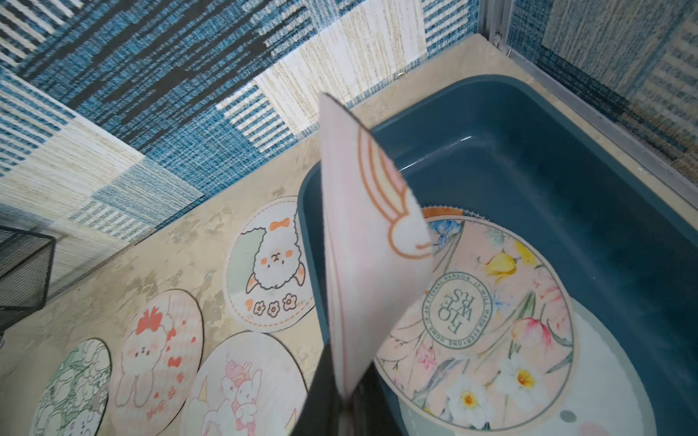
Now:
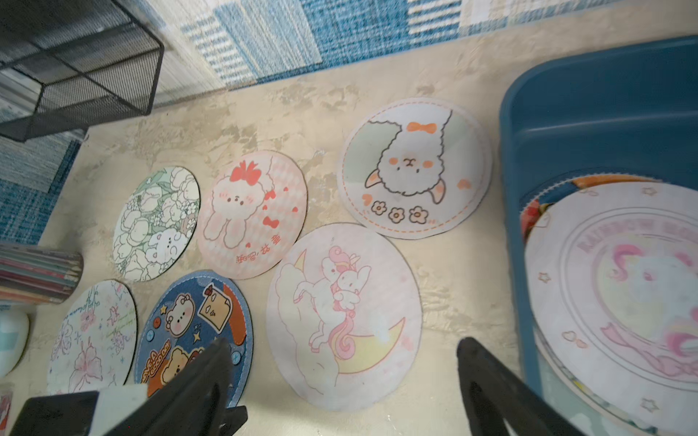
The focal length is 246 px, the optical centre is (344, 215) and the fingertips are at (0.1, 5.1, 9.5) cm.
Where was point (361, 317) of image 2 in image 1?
[260, 427]
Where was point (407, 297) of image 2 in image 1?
[294, 385]
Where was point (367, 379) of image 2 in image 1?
out of view
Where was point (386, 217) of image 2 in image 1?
[266, 315]
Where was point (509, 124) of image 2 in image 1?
[304, 214]
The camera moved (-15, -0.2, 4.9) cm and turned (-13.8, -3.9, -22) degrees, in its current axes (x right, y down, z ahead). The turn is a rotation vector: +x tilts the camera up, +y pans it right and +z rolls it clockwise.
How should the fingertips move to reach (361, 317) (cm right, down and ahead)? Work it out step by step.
Match in image 1: (260, 427)
Lens distortion: small
Without the rotation = (260, 427) rotated by (13.8, 3.9, 22) degrees = (237, 303)
Disparity in x = 237 - 361 = -124 px
Pixels from centre = 237 - 344 = -107 px
Depth = (focal length * move right - pixels from centre * move ahead) / disparity = (246 * (-15) - (-107) * 4.9) / (-124) = (-3690 - (-524.3)) / (-124) = -3165.7 / (-124) = 25.5 cm
Right of the camera ≈ 1.7 cm
Down from the camera ≈ 9.9 cm
From the fingertips = (right, down, depth) - fingertips = (1.7, 9.9, 25.5) - (0.1, 5.1, 9.5) = (1.6, 4.8, 16.0) cm
Is that point where the fingertips would close? no
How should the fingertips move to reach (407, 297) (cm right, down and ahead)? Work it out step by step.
Match in image 1: (294, 385)
Lens distortion: small
Without the rotation = (294, 385) rotated by (13.8, 3.9, 22) degrees = (274, 285)
Disparity in x = 274 - 407 = -133 px
Pixels from centre = 274 - 344 = -70 px
Depth = (focal length * move right - pixels from centre * move ahead) / disparity = (246 * (-15) - (-70) * 4.9) / (-133) = (-3690 - (-343)) / (-133) = -3347 / (-133) = 25.2 cm
Right of the camera ≈ 6.5 cm
Down from the camera ≈ 7.8 cm
From the fingertips = (right, down, depth) - fingertips = (6.5, 7.8, 25.2) - (0.1, 5.1, 9.5) = (6.4, 2.7, 15.7) cm
Is that point where the fingertips would close? no
